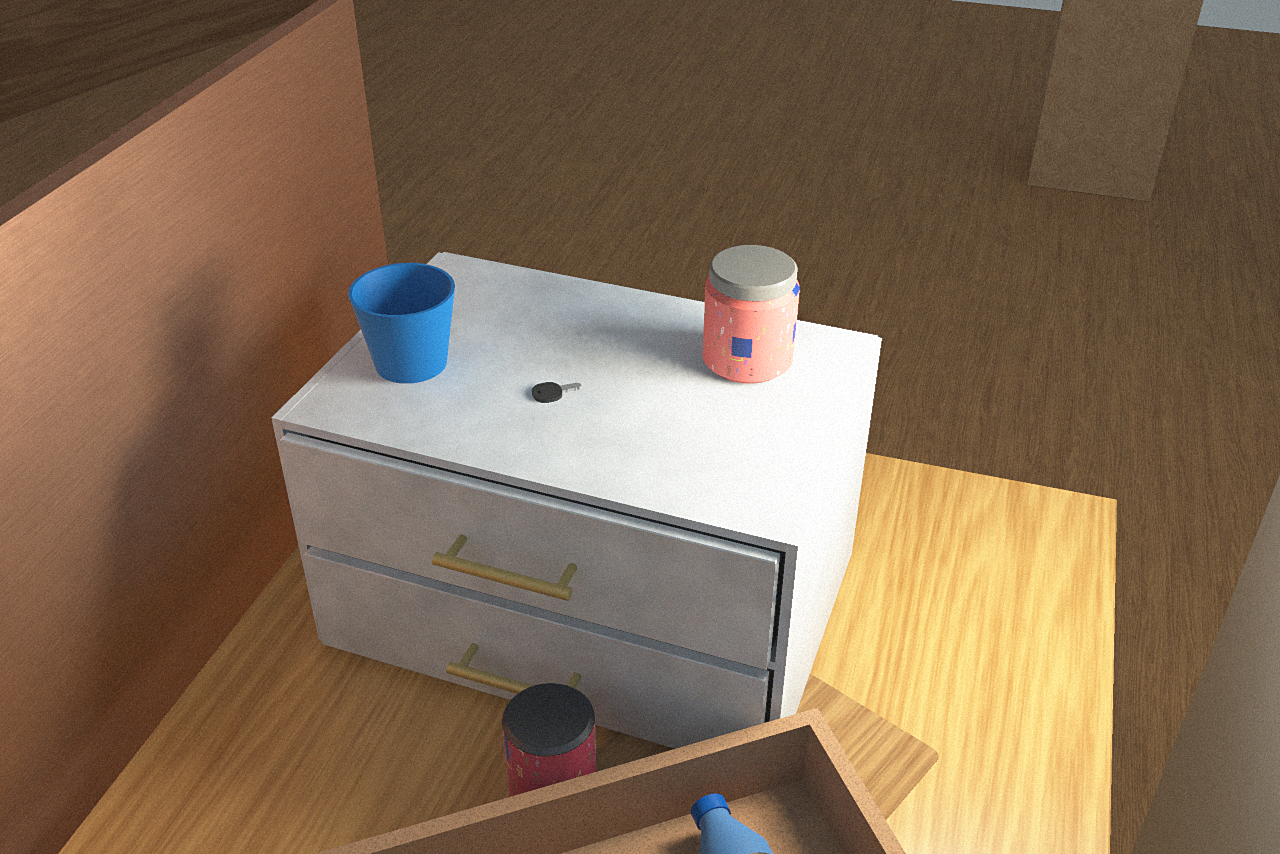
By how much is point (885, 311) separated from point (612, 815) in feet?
7.25

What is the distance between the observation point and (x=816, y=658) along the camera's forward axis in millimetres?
1214

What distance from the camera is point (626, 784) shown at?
3.331 ft

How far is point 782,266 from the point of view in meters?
1.08

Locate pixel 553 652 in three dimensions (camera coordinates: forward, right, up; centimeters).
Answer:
(109.7, -7.4, -19.4)

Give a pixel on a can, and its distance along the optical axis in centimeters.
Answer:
[548, 737], 99.9 centimeters

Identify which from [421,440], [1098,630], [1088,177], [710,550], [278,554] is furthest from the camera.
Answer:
[1088,177]

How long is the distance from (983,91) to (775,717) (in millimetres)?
3515

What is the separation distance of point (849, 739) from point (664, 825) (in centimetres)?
19.0

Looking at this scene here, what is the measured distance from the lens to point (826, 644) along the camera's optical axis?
122.8 cm

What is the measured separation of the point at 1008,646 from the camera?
4.024 ft

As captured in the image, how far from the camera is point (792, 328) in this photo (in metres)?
1.09

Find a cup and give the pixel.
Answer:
(406, 336)

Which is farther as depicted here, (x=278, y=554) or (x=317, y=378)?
(x=278, y=554)

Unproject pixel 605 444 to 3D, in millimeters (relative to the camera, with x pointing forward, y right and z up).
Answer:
(1043, -28, -14)

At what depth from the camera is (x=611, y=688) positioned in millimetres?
1098

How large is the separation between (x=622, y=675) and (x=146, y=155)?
0.59 meters

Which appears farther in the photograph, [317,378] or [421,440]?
[317,378]

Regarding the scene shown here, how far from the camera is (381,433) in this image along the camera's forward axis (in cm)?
105.4
